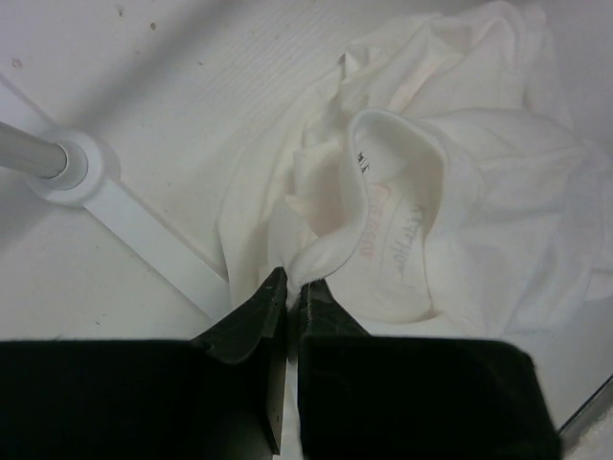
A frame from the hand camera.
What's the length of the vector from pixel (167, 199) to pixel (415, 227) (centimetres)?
19.3 centimetres
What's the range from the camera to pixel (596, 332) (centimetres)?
33.0 centimetres
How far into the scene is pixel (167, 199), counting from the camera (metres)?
0.299 metres
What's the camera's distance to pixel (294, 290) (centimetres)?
12.5 centimetres
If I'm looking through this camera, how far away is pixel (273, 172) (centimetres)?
29.3 centimetres
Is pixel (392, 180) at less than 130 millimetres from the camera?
nope
